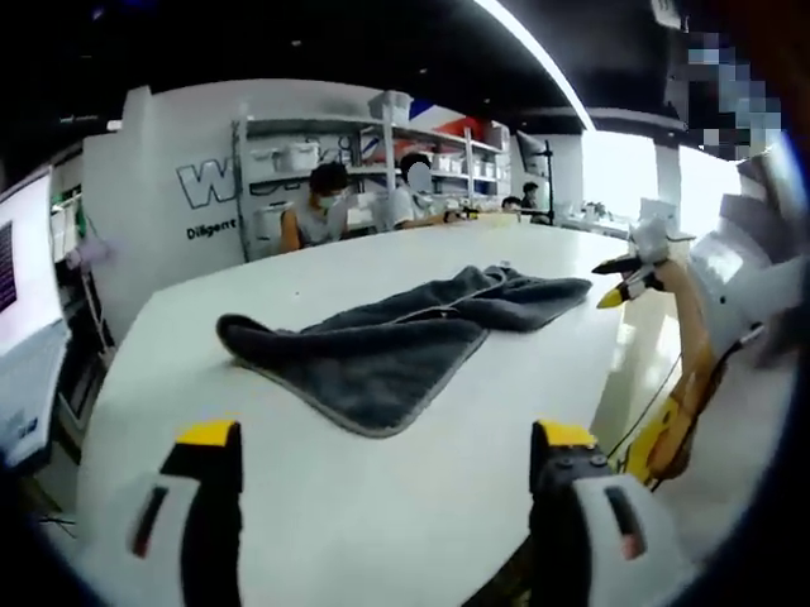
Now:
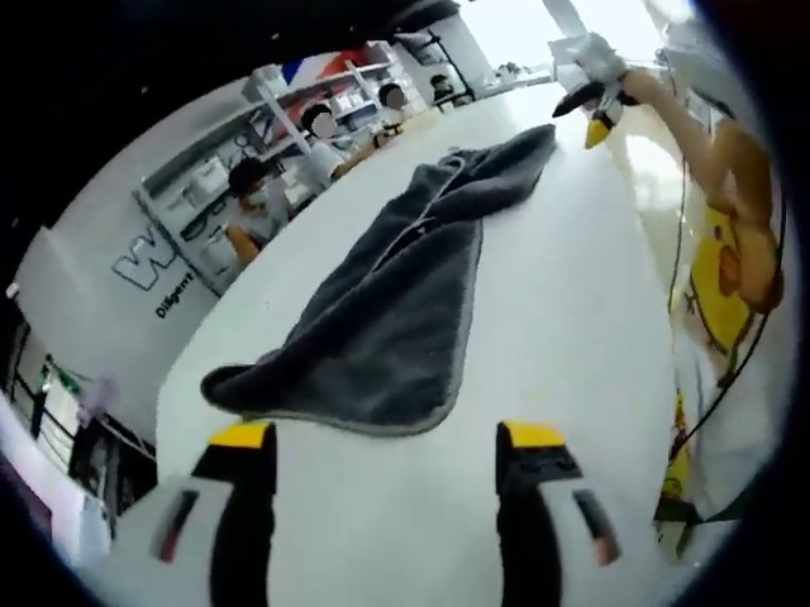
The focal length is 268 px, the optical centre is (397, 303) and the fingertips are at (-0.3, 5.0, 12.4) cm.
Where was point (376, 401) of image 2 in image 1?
[353, 403]
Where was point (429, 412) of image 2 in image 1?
[384, 427]
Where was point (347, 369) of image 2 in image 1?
[342, 374]
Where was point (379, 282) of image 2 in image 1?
[394, 332]
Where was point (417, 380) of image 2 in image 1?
[388, 404]
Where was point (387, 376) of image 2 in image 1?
[369, 392]
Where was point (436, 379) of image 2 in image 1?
[399, 410]
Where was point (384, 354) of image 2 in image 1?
[374, 378]
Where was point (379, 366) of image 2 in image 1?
[366, 383]
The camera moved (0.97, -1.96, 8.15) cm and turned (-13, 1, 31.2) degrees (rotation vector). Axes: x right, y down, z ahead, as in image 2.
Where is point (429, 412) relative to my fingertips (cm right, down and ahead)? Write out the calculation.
In image 1: (384, 427)
Lens distortion: small
With the camera's turn undone = (384, 427) rotated by (13, -1, -31.2) degrees = (427, 353)
Shift in y = 353 - 412 = -59 px
Pixels from centre = 353 - 303 = 50 px
Depth = (focal length * move down - pixels from centre * move ahead) / shift = (268 * (-1.96) - 50 * 8.15) / (-59) = (-525.28 - 407.5) / (-59) = -932.78 / (-59) = 15.8 cm
Right of the camera: about 2.0 cm
Down from the camera: about 6.9 cm
Offset = (right, down, depth) - fingertips = (2.0, 6.9, 15.8) - (-0.3, 5.0, 12.4) = (2.3, 1.9, 3.4) cm
Between the fingers? no
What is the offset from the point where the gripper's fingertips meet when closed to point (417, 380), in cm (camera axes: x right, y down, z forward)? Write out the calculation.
In image 1: (388, 404)
Lens distortion: too large to triangulate
Depth by eye: about 18.7 cm
Right of the camera = (x - centre x) * depth / focal length = (417 - 397) * 18.7 / 268 = 1.4 cm
Down from the camera = (y - centre y) * depth / focal length = (380 - 303) * 18.7 / 268 = 5.4 cm
Offset = (right, down, depth) - fingertips = (1.4, 5.4, 18.7) - (-0.3, 5.0, 12.4) = (1.7, 0.4, 6.3) cm
Between the fingers? no
